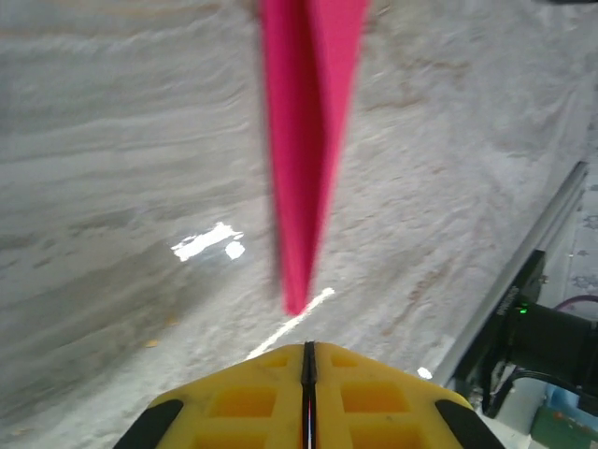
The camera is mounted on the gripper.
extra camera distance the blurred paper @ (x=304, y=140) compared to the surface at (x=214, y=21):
25 mm.
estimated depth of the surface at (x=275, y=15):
100 mm.
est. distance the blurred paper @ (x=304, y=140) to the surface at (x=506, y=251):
278 mm.
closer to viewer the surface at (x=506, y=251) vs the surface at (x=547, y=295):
The surface at (x=506, y=251).
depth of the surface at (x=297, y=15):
103 mm.
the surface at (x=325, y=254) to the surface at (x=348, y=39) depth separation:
20 mm.
